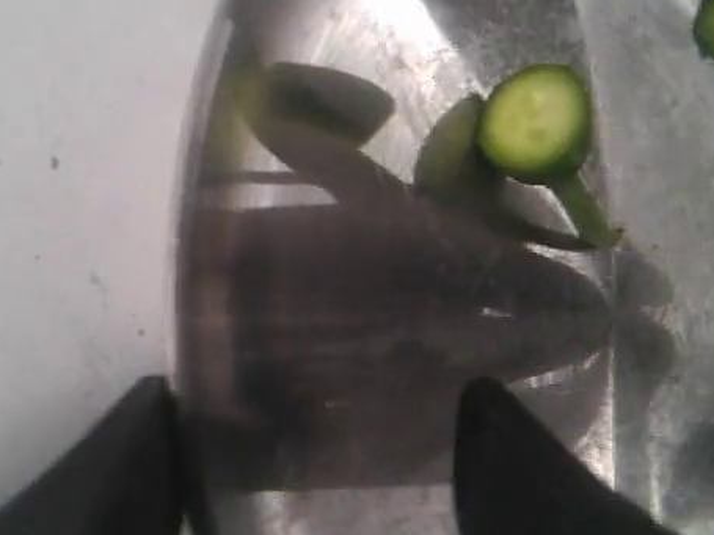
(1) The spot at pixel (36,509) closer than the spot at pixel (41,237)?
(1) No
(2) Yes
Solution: (2)
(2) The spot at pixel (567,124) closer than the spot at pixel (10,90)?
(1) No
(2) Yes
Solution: (1)
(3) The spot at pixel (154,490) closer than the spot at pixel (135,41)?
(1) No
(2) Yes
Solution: (2)
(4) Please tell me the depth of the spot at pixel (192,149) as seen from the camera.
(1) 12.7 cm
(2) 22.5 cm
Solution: (1)
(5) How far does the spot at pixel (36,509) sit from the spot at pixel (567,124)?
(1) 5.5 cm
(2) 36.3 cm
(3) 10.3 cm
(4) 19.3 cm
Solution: (3)
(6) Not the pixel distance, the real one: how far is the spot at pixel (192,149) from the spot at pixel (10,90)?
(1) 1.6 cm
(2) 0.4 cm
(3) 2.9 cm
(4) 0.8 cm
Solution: (3)
